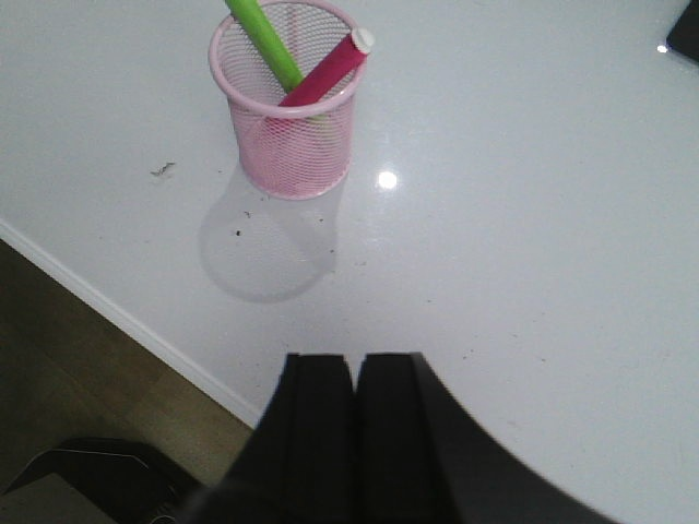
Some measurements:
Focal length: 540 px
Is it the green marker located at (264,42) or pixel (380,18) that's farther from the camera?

pixel (380,18)

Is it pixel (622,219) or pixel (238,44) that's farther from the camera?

pixel (622,219)

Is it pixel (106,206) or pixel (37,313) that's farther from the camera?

pixel (37,313)

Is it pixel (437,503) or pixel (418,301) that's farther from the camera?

pixel (418,301)

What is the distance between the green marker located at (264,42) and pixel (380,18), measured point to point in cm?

17.5 cm

